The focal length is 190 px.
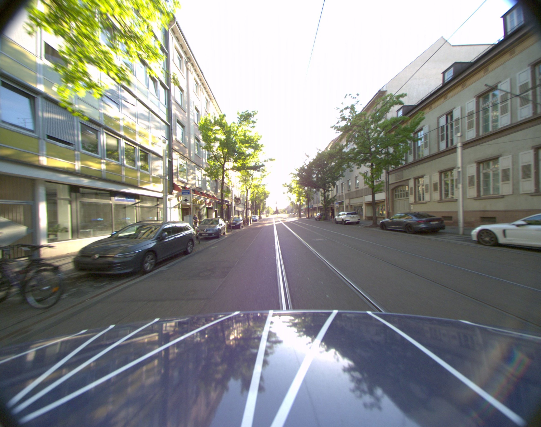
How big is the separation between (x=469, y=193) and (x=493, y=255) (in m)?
9.63

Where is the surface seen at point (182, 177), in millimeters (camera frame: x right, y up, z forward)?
(-9103, 3927, 19344)

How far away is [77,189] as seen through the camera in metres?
8.76

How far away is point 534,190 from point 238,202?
137 feet

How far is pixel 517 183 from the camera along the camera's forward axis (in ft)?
35.9

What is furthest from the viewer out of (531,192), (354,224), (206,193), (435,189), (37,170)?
(206,193)

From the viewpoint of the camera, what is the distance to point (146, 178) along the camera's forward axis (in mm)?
13392

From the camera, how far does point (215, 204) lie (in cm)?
2921

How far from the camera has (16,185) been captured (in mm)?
7141

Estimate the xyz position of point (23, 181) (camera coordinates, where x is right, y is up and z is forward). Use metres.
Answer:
(-8.85, 1.23, 6.76)

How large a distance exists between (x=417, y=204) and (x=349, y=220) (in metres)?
6.78

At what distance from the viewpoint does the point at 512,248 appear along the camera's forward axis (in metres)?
7.09

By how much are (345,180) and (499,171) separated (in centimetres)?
2489

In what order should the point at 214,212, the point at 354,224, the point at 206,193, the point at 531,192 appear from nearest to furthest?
the point at 531,192, the point at 354,224, the point at 206,193, the point at 214,212

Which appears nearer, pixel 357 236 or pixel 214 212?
pixel 357 236

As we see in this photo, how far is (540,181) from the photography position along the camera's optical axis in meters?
10.1

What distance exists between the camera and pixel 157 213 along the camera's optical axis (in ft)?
53.7

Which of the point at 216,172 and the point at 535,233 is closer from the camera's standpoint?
the point at 535,233

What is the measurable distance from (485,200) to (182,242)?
60.8 ft

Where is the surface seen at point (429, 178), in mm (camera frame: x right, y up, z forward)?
(14136, 3312, 17045)

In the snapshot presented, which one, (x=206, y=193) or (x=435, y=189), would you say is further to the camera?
(x=206, y=193)

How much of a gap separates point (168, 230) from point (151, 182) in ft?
29.2

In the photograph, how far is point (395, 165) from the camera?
19.5 m
